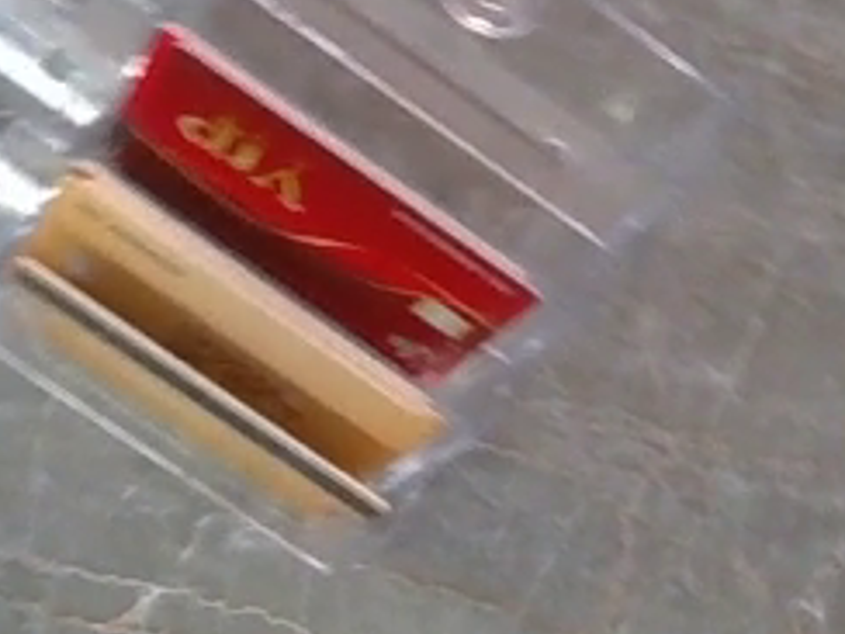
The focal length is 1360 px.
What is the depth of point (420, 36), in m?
0.265
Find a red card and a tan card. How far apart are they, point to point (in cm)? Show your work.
Red card: at (320, 195), depth ≈ 26.6 cm
Tan card: at (216, 351), depth ≈ 26.7 cm
Difference in the image plane ≈ 3.7 cm
Depth difference = 26.7 - 26.6 = 0.1 cm
Distance = sqrt(difference in the image plane^2 + depth difference^2) = sqrt(3.7^2 + 0.1^2) = 3.7 cm
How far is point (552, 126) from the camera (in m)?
0.276
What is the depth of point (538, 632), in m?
0.322
